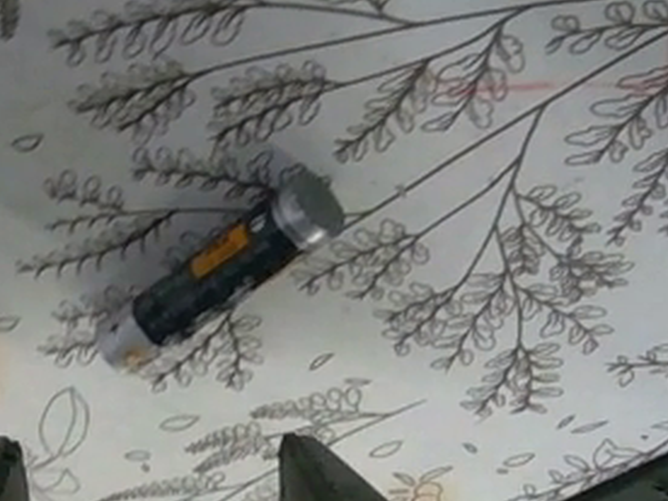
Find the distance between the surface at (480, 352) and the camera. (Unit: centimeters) About 17.0 centimeters
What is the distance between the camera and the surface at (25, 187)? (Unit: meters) About 0.142 meters
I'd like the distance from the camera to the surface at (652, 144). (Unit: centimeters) About 14.2 centimeters
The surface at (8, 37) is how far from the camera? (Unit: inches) About 4.9 inches
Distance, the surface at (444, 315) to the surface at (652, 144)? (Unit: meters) About 0.039 meters
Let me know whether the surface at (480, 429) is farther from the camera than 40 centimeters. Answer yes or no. No
